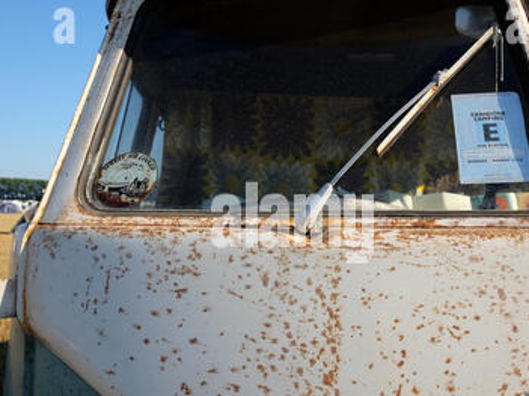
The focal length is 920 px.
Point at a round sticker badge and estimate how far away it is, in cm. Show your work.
Location: (125, 179)
Edge pixels: (97, 198), (154, 163)
Apparent size = √((154 − 97)² + (198 − 163)²) = 67 px
Real size ≈ 9.8 cm
Distance from the camera = focal length × real size ÷ apparent size = 920 × 9.8 ÷ 67 = 134.6 cm
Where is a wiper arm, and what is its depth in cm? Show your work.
Location: (394, 134)
Edge pixels: (296, 225), (496, 24)
Apparent size = √((496 − 296)² + (225 − 24)²) = 284 px
Real size ≈ 38.5 cm
Distance from the camera = focal length × real size ÷ apparent size = 920 × 38.5 ÷ 284 = 124.7 cm
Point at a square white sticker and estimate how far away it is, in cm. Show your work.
Location: (492, 139)
Edge pixels: (477, 94), (505, 181)
Apparent size = √((505 − 477)² + (181 − 94)²) = 91 px
Real size ≈ 13.4 cm
Distance from the camera = focal length × real size ÷ apparent size = 920 × 13.4 ÷ 91 = 135.5 cm
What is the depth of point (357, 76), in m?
1.523
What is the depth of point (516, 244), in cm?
121.0
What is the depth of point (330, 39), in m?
1.483
